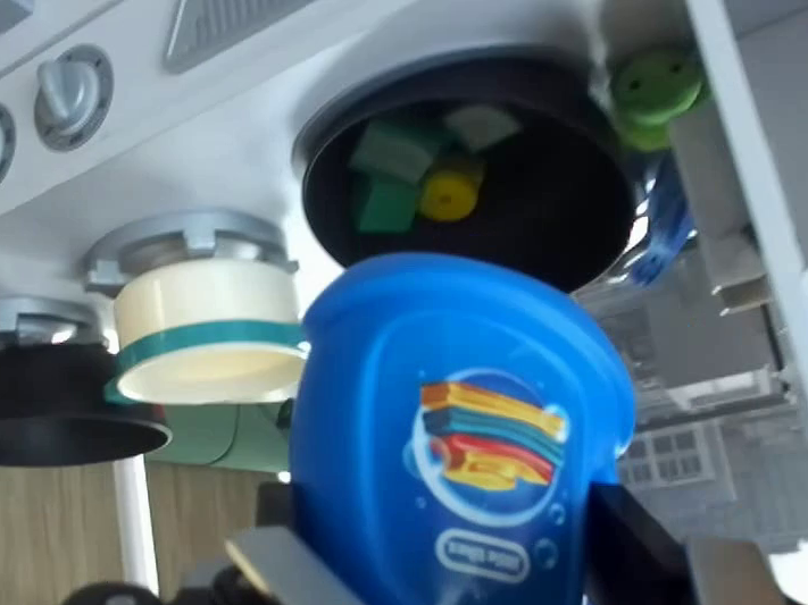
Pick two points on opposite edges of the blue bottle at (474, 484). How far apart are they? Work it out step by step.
True size ~ 5.3 cm
Edges: (292, 473), (586, 491)
Size in the image = sqrt((586 - 292)**2 + (491 - 473)**2) = 295 px
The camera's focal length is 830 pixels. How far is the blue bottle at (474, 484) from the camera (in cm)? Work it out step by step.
Depth = focal length * true size / size in the image = 830 * 5.3 / 295 = 14.9 cm
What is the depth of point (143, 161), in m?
0.421
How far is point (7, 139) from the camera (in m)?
0.462
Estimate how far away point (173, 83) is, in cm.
40.0
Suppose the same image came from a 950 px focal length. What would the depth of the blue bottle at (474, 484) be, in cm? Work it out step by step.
Depth = focal length * true size / size in the image = 950 * 5.3 / 295 = 17.1 cm
